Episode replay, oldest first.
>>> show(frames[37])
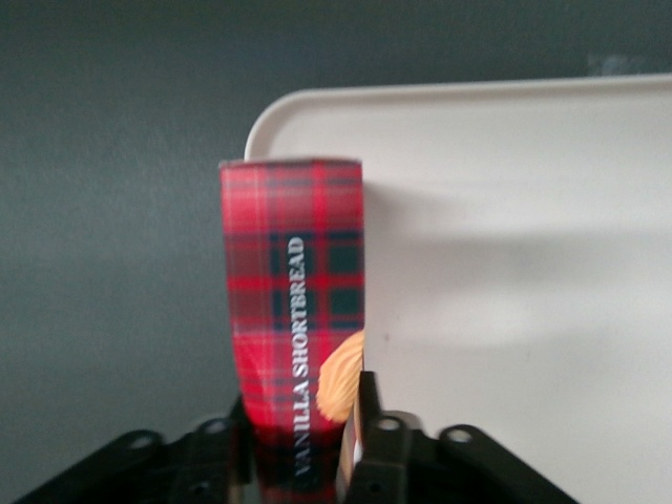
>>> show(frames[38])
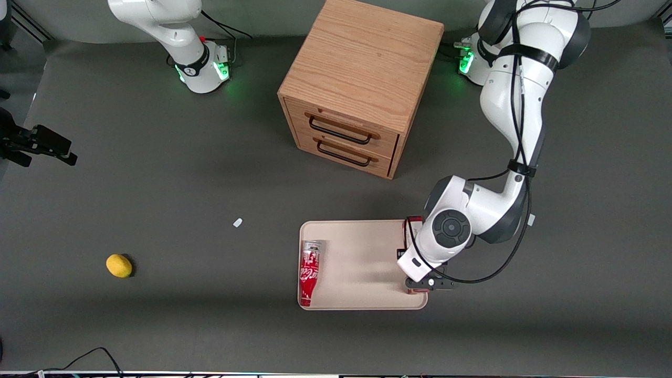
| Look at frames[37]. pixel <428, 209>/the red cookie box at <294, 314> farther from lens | pixel <428, 209> |
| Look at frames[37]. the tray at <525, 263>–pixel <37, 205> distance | 260 mm |
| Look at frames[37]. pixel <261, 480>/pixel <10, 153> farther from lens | pixel <10, 153> |
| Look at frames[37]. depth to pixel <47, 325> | 220 mm |
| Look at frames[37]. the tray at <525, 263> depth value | 217 mm |
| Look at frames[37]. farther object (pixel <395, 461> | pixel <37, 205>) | pixel <37, 205> |
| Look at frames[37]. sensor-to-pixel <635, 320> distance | 220 mm |
